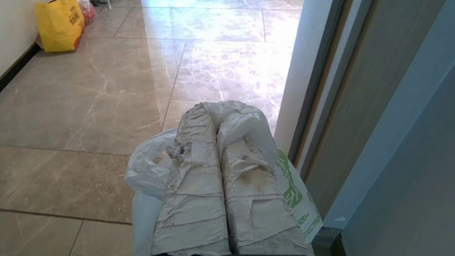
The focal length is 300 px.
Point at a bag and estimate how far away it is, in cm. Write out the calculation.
Location: (58, 13)
Edges: (37, 27), (81, 13)
Span in pixels = √((81 - 37)² + (27 - 13)²) = 46 px
True span ≈ 24.0 cm
Depth = focal length · true span / span in pixels = 300 · 24.0 / 46 = 156.5 cm
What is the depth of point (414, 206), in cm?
51.2
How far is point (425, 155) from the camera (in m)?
0.49
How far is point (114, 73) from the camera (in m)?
1.41
